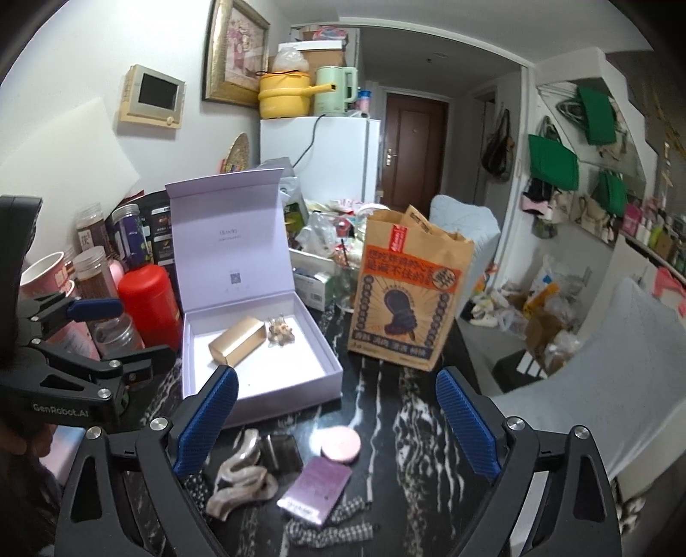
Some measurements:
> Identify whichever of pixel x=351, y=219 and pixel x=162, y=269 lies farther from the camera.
pixel x=351, y=219
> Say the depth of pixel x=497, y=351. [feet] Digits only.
4.8
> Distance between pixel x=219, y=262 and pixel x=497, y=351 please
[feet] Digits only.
5.5
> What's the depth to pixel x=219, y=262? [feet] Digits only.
1.5
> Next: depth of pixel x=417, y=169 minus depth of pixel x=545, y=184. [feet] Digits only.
6.9
